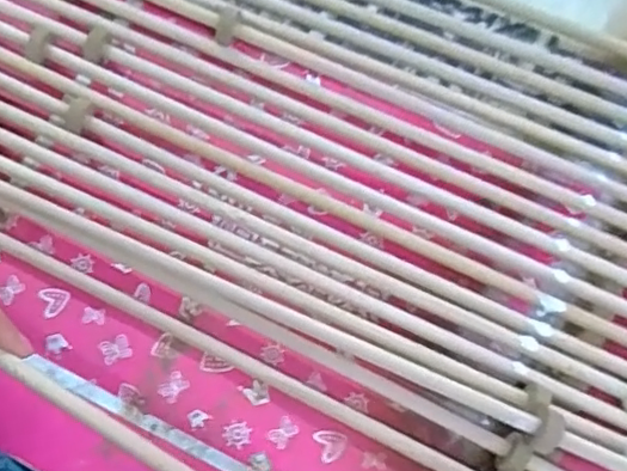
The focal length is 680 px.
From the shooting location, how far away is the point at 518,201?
492 millimetres

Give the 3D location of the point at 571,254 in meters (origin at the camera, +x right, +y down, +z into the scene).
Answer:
(0.164, 0.015, 0.480)

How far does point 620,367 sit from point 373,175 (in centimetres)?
19.7

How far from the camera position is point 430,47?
1.720ft

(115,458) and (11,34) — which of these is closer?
(115,458)

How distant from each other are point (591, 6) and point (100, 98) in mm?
368

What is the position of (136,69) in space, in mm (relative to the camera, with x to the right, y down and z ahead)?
(-127, -116, 478)

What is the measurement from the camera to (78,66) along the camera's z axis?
0.470 m

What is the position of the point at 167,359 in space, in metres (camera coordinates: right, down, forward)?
(-0.094, 0.079, 0.419)

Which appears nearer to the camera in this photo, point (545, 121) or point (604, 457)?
point (604, 457)

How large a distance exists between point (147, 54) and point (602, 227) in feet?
1.090

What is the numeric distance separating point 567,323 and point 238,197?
22.9 cm

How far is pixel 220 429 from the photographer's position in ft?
1.352

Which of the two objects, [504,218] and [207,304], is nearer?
[207,304]

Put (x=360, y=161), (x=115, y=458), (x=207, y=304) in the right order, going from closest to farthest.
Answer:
(x=115, y=458)
(x=207, y=304)
(x=360, y=161)

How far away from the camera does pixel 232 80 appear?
48.8 cm

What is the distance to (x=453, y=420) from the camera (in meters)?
0.428

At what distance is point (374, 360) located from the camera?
0.423m

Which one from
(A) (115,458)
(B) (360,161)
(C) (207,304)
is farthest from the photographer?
(B) (360,161)

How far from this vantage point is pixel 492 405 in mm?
414

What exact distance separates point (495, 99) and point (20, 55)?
33.4cm

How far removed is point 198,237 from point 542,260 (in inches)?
8.95

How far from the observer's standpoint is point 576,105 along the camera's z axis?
52.5 cm
